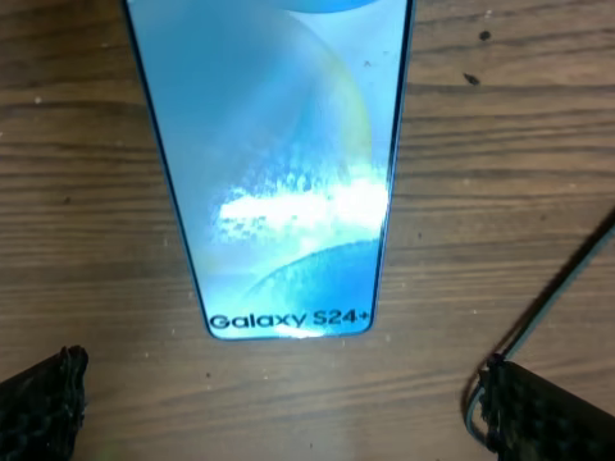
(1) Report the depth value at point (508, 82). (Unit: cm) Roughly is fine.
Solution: 13 cm.
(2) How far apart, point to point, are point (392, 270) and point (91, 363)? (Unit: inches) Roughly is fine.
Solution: Roughly 6 in.
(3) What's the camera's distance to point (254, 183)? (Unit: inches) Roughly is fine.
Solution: Maybe 5 in.
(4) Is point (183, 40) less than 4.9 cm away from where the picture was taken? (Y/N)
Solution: N
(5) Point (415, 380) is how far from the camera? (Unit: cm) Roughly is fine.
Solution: Somewhere near 24 cm.
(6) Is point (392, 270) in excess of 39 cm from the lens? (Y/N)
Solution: N
